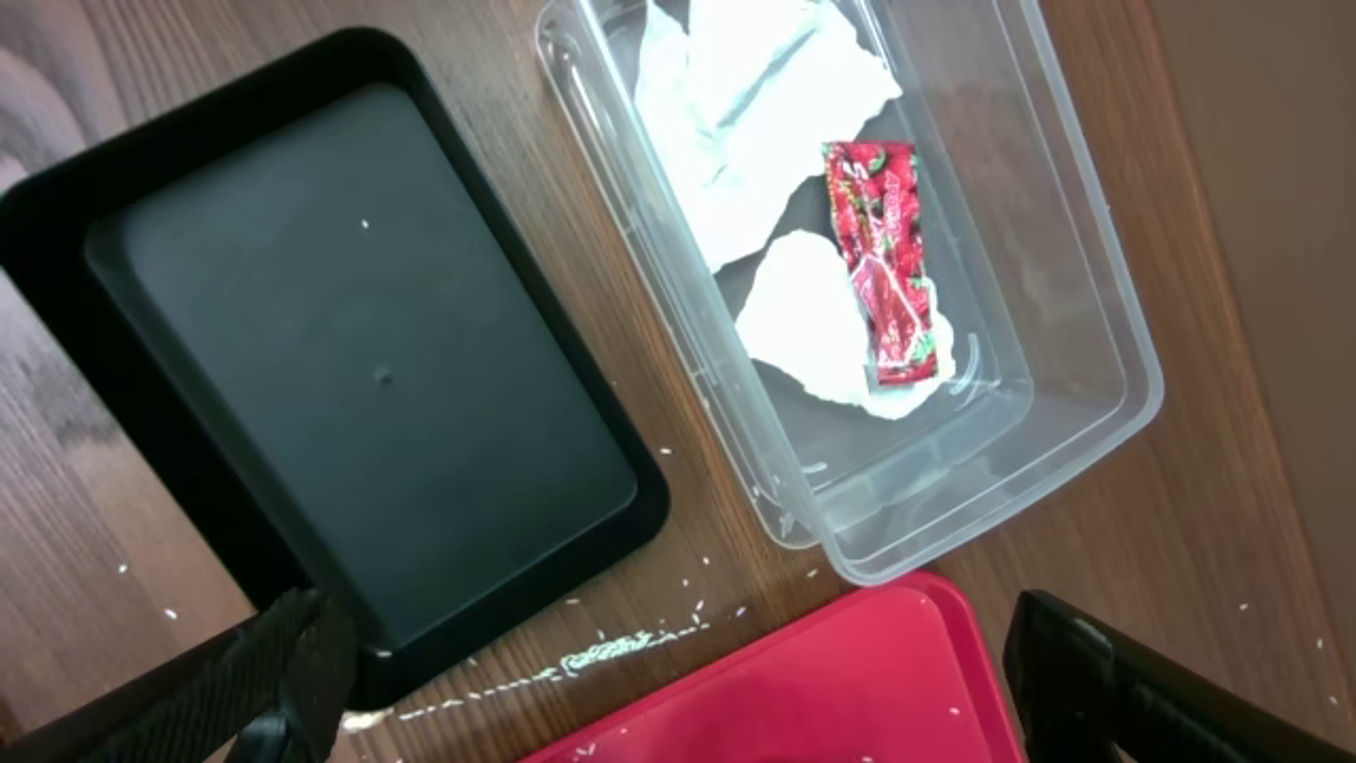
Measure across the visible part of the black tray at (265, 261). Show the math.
Real size ≈ 28.3 cm
Edges: (175, 110), (501, 631)
Size in the image = √((501 − 175)² + (631 − 110)²) = 615 px
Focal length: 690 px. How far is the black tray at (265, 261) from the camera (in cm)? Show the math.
Depth = focal length × real size / size in the image = 690 × 28.3 / 615 = 31.8 cm
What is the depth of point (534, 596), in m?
0.365
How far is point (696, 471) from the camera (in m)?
0.384
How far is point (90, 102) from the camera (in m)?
0.308
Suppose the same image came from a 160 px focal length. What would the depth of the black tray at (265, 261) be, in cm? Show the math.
Depth = focal length × real size / size in the image = 160 × 28.3 / 615 = 7.4 cm
